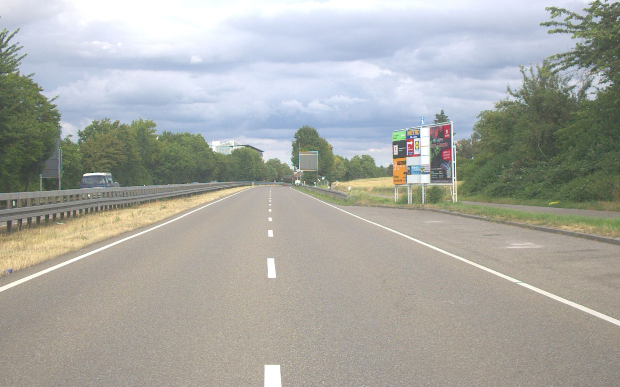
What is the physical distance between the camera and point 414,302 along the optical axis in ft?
44.0

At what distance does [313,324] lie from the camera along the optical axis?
1154cm

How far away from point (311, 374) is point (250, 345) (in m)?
1.61

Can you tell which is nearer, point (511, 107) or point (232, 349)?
point (232, 349)

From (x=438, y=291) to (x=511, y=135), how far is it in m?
60.5

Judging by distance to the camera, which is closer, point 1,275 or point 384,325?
point 384,325

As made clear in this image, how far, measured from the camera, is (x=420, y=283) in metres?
15.8

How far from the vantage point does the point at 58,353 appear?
943 cm

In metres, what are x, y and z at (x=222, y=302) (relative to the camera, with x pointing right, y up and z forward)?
(-1.02, -1.35, 13.26)

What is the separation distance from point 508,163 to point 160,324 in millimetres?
59856

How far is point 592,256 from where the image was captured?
2066 centimetres

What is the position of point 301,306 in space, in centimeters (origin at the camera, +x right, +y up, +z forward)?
(-7, -137, 1300)

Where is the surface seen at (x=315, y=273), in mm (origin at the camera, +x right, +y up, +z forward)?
(115, -1330, 17553)

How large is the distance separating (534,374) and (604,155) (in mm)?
44700

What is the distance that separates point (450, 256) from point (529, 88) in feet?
146

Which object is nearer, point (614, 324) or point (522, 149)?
point (614, 324)

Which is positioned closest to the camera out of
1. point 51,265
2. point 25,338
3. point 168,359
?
point 168,359

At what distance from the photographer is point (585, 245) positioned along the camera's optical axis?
23.6 metres

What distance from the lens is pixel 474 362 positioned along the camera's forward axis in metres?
9.04

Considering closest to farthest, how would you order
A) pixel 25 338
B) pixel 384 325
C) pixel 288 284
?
pixel 25 338 < pixel 384 325 < pixel 288 284

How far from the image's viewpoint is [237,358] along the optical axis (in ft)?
30.5

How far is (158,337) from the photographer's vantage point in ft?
34.6

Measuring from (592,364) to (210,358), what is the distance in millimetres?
3138
